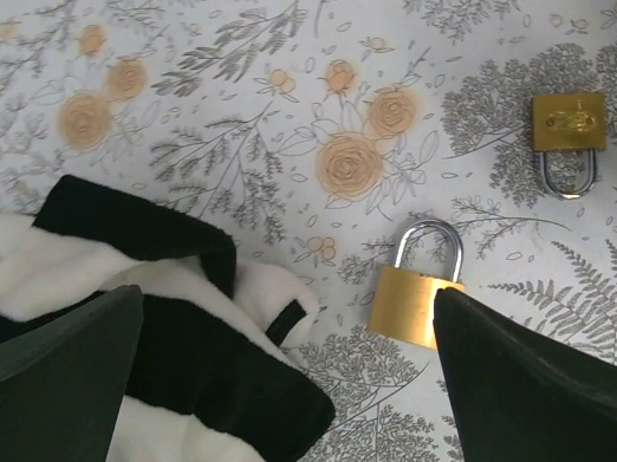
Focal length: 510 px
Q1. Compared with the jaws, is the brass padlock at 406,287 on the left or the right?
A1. Right for the brass padlock at 406,287.

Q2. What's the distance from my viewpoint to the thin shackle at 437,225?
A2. It's about 11.5 inches away.

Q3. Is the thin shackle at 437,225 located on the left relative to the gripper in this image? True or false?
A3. false

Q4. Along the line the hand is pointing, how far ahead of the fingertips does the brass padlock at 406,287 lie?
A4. About 3.0 inches along the axis.

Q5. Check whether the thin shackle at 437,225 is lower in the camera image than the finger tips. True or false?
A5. False.

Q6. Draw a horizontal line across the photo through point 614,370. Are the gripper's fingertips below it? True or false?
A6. False.

